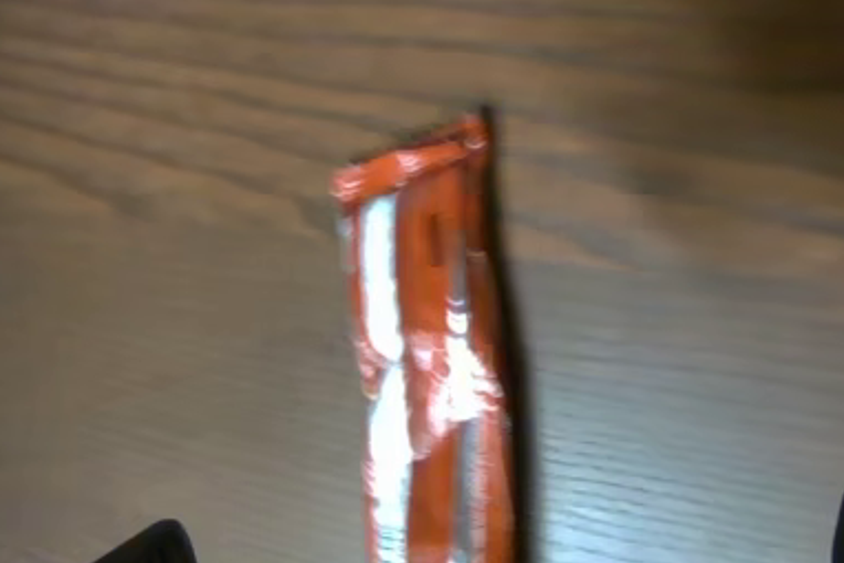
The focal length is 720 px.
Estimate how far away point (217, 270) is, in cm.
24.8
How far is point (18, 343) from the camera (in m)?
0.28
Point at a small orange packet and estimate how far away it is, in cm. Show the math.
Pixel: (409, 195)
Edges: (369, 417), (506, 408)
Span in the image = sqrt((506 - 369)^2 + (417 - 408)^2) = 137 px
Actual span ≈ 3.9 cm
Distance = focal length * actual span / span in the image = 720 * 3.9 / 137 = 20.5 cm
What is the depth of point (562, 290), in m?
0.21
